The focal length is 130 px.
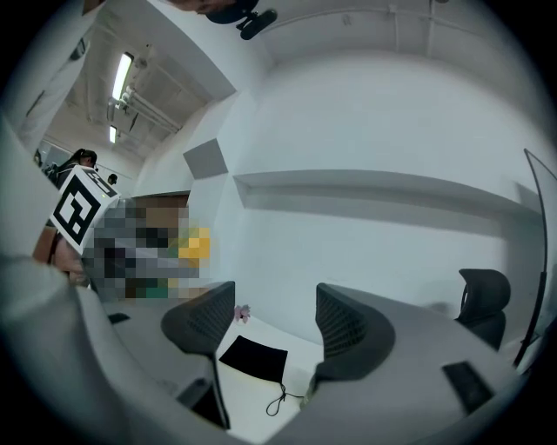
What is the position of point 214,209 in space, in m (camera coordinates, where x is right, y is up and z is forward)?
(-0.345, 0.054, 0.662)

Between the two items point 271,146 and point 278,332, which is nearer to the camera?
point 278,332

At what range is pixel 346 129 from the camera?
48.3cm

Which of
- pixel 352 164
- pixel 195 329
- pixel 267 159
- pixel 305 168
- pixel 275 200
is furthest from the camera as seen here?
pixel 275 200

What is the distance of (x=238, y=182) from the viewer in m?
0.752

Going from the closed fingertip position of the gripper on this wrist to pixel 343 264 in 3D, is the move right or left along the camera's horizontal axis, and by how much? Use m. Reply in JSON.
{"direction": "right", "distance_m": 0.283}

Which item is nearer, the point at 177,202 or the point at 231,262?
the point at 231,262

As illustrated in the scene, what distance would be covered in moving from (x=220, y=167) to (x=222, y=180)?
78 millimetres

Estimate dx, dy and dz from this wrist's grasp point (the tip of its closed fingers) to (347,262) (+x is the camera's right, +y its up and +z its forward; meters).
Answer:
(0.300, -0.135, 0.405)

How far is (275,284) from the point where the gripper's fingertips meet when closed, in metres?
0.580

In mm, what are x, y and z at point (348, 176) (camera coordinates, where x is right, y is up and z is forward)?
(283, 176, 488)

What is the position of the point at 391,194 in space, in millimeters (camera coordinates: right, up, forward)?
(506, 112, 485)

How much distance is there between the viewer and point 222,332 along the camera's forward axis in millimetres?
64

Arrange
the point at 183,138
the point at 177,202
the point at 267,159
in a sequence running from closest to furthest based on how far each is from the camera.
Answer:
the point at 267,159
the point at 177,202
the point at 183,138

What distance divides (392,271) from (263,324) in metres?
0.612

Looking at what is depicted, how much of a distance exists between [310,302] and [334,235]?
0.329m

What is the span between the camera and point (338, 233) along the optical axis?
55.6 centimetres

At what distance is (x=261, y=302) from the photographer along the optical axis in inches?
24.51

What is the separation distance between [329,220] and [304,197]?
6.81 inches

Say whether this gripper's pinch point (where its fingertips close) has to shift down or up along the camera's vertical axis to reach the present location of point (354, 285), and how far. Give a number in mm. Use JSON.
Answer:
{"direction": "down", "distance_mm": 227}

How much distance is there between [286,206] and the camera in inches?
27.28

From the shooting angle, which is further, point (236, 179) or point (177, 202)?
point (177, 202)

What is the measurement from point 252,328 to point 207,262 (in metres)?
0.383

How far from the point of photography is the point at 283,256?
637 mm

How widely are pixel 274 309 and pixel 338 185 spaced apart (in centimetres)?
68.8

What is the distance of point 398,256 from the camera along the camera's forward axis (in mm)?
426

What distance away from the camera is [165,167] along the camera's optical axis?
153.3 cm
